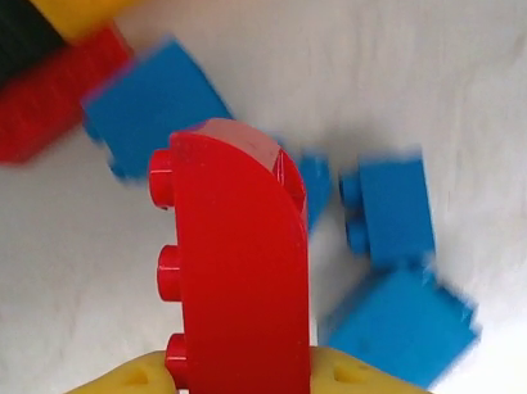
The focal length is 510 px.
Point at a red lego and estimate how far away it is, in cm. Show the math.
Position in the image: (234, 271)
Edge pixels: (183, 313), (307, 303)
Size in the image = sqrt((307 - 183)^2 + (313 - 303)^2) = 124 px
Actual size ≈ 1.8 cm
Distance = focal length * actual size / size in the image = 510 * 1.8 / 124 = 7.4 cm
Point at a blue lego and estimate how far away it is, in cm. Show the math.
Position in the image: (165, 95)
Edge pixels: (106, 144), (205, 75)
Size in the image = sqrt((205 - 106)^2 + (144 - 75)^2) = 121 px
Actual size ≈ 3.9 cm
Distance = focal length * actual size / size in the image = 510 * 3.9 / 121 = 16.4 cm
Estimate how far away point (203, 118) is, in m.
0.160
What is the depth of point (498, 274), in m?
0.176
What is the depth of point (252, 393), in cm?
7.3
